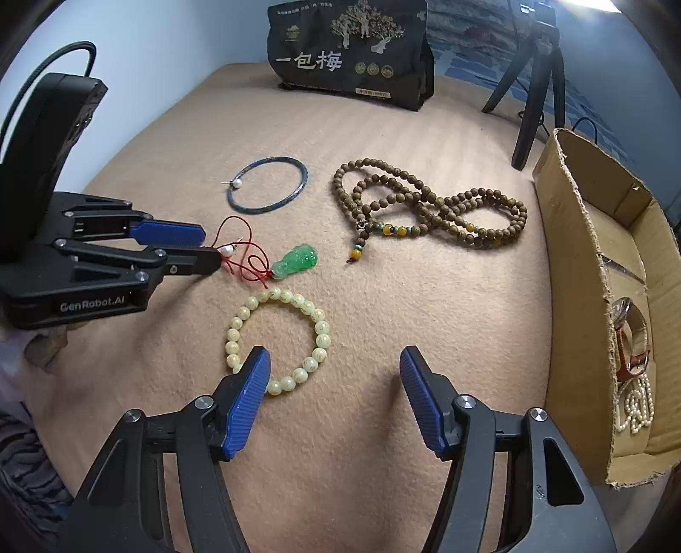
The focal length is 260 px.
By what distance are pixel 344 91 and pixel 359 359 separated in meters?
0.32

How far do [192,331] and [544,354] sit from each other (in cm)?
21.9

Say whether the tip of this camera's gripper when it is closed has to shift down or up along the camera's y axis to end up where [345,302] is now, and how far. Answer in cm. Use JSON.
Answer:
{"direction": "up", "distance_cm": 2.6}

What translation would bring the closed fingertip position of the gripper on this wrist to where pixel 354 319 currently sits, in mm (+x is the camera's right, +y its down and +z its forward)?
(9, -17, 12)

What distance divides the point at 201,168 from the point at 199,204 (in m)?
0.06

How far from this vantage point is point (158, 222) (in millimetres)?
147

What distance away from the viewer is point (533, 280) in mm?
139

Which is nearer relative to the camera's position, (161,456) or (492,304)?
(161,456)

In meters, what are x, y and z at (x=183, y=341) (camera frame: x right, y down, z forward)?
(-0.097, 0.037, 0.144)

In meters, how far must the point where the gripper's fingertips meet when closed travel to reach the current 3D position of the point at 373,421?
0.04

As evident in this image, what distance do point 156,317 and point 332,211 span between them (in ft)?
0.48

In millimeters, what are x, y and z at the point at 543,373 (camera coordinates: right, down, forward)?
(122, 53, 111)

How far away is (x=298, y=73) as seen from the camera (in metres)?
0.28

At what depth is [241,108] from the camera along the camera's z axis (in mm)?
292

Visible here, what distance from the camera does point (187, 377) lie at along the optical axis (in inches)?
5.24

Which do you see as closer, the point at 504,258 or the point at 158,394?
the point at 158,394

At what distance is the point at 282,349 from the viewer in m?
0.14

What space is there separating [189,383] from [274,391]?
5.7cm

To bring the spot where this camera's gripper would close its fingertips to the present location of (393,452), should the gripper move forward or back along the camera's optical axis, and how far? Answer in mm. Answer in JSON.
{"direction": "back", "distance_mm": 23}

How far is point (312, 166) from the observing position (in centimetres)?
20.7

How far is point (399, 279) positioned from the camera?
149mm

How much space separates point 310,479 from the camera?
0.10 meters

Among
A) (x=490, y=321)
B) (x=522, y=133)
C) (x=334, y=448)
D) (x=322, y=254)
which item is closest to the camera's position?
(x=334, y=448)

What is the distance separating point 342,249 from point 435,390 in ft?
0.34

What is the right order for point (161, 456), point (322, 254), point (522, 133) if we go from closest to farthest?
point (161, 456), point (322, 254), point (522, 133)

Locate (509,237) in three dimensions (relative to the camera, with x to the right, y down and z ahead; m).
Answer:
(0.123, -0.032, 0.153)
